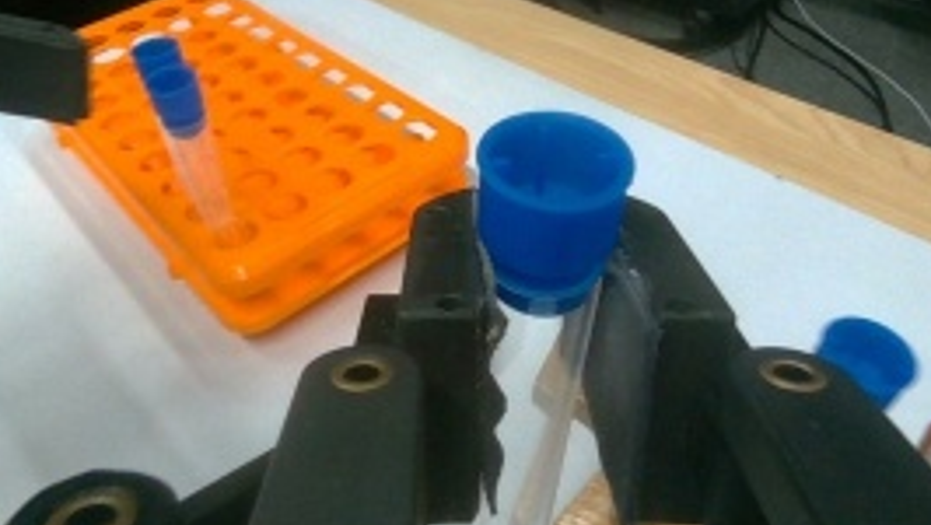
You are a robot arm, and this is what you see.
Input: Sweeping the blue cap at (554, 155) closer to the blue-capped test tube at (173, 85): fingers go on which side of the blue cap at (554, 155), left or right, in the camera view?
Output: Right
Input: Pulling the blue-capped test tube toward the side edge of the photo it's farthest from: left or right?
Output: Right
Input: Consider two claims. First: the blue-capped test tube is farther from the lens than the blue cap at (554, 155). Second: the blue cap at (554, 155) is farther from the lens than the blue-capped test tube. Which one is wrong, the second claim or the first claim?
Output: The second claim
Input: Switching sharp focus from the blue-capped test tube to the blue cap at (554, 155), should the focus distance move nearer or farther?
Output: Nearer
